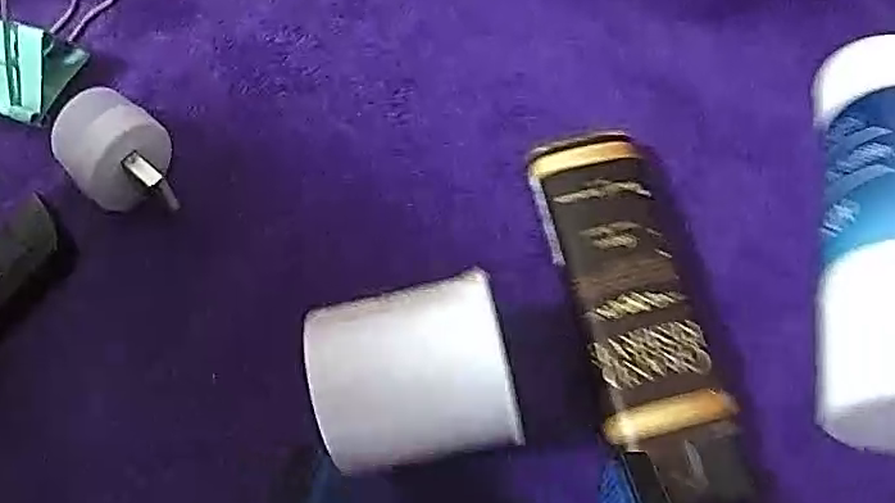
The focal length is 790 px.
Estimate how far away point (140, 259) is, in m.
0.17
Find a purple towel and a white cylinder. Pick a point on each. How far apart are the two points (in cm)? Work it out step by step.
Purple towel: at (350, 26), depth: about 19.2 cm
White cylinder: at (407, 374), depth: about 12.2 cm
Offset across the image: about 8.1 cm
Depth offset = 19.2 - 12.2 = 7.0 cm
Total distance = sqrt(offset across the image^2 + depth offset^2) = sqrt(8.1^2 + 7.0^2) = 10.7 cm
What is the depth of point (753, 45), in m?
0.17
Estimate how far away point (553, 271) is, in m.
0.15
